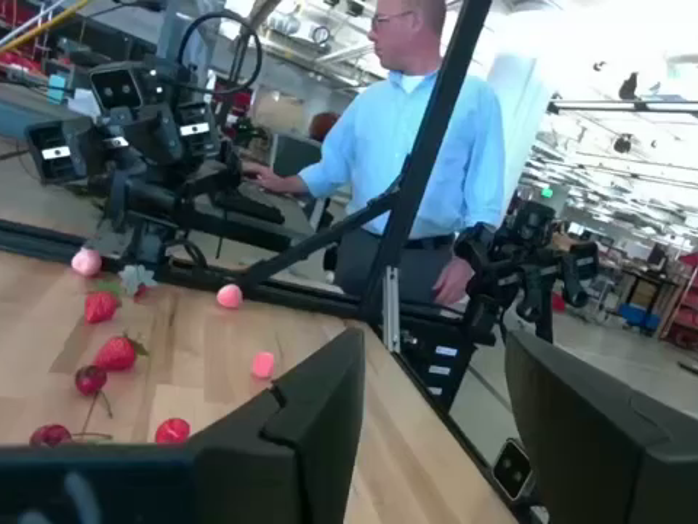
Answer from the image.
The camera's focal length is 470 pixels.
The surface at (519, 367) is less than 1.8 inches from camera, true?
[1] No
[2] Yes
[1]
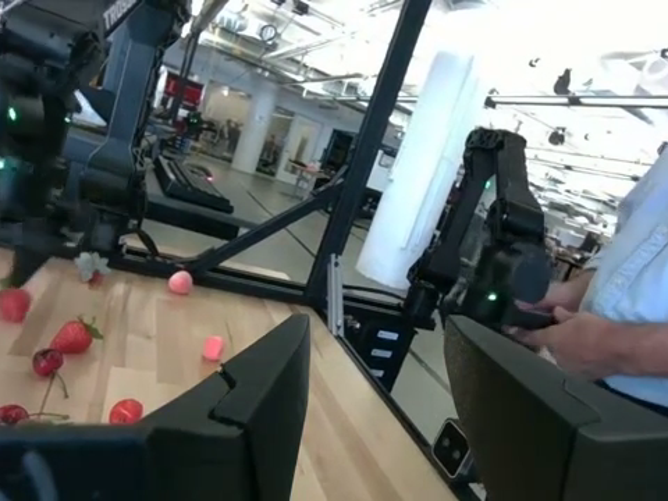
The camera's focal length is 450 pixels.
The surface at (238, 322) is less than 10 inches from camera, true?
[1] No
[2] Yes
[1]
